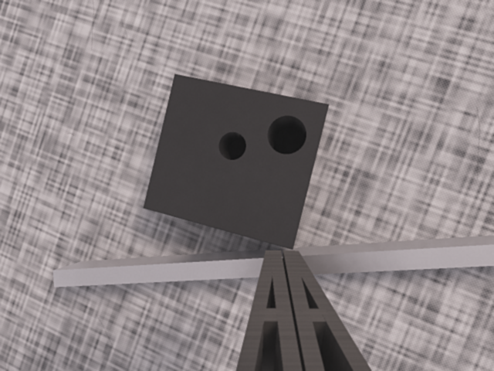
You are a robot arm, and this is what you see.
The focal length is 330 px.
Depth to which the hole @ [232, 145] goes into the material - 19 millimetres
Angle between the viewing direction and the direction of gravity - 10 deg
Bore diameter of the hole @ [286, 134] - 16 millimetres
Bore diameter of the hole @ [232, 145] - 12 millimetres
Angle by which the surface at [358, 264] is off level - 0 deg
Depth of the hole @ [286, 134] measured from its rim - 26 millimetres
